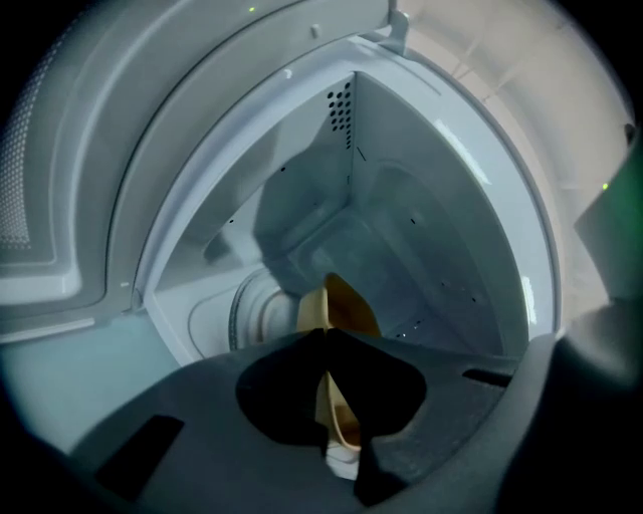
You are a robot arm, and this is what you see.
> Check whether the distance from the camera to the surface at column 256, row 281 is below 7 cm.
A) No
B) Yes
A
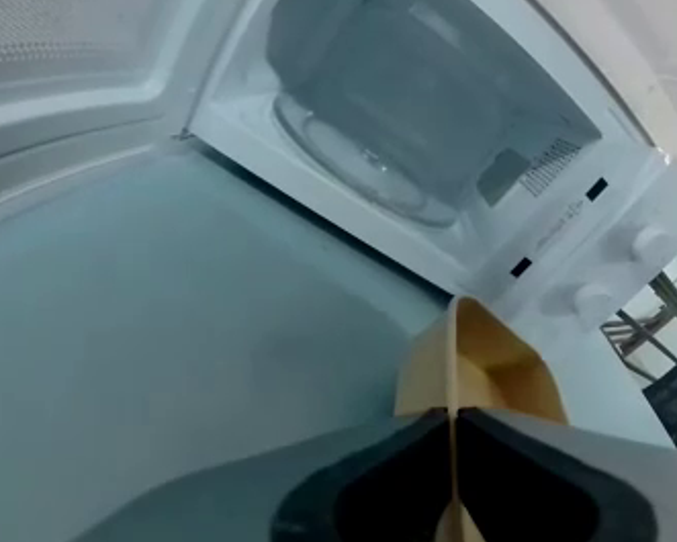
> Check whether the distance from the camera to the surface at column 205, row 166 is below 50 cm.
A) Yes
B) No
A
